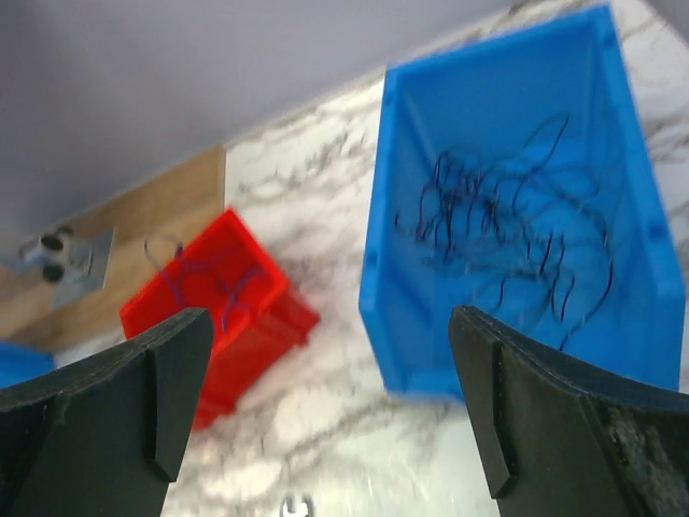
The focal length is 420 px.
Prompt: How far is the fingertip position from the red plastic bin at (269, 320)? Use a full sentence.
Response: The straight-line distance between the gripper tips and the red plastic bin at (269, 320) is 18 cm.

